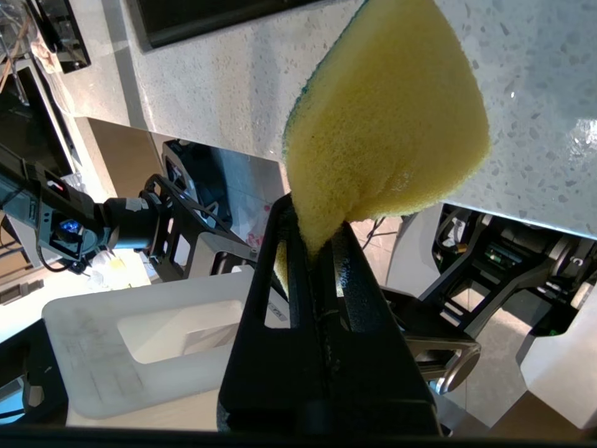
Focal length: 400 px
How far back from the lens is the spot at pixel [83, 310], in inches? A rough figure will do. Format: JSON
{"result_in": 14}
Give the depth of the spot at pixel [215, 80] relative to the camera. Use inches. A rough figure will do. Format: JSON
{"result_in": 14}
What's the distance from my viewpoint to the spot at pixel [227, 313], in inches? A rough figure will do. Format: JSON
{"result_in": 18}
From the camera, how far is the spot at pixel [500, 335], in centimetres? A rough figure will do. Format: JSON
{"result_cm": 128}
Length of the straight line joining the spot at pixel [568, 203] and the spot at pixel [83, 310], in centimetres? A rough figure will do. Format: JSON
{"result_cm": 37}
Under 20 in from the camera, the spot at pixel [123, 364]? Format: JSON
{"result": true}
